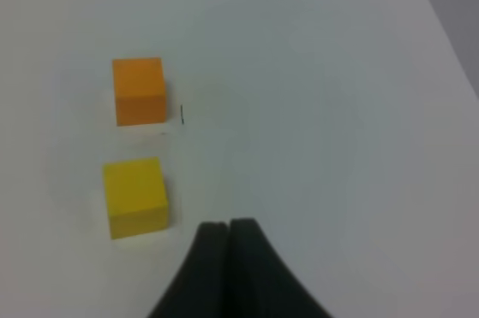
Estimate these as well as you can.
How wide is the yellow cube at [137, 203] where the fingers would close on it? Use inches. Roughly 1.6 inches.
